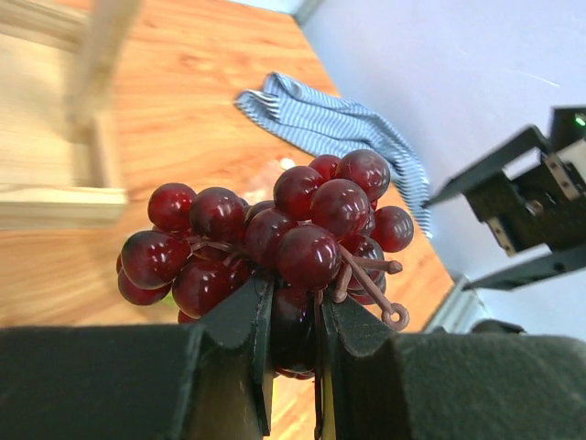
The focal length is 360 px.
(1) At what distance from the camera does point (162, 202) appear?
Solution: The camera sees point (162, 202) at a depth of 12.0 cm.
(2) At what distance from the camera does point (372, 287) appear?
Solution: The camera sees point (372, 287) at a depth of 10.1 cm.
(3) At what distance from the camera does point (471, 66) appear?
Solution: The camera sees point (471, 66) at a depth of 69.0 cm.
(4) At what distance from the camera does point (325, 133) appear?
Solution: The camera sees point (325, 133) at a depth of 66.0 cm.
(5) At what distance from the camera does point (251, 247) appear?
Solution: The camera sees point (251, 247) at a depth of 11.2 cm.
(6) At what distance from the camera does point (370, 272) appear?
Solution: The camera sees point (370, 272) at a depth of 11.2 cm.
